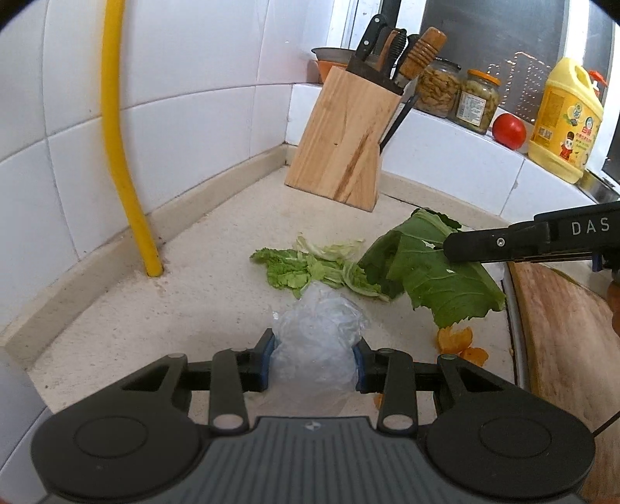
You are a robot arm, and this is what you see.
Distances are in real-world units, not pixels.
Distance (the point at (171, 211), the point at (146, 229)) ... 69 mm
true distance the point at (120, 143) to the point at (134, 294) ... 149 mm
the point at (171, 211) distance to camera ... 314 mm
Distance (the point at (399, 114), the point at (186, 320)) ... 390 mm
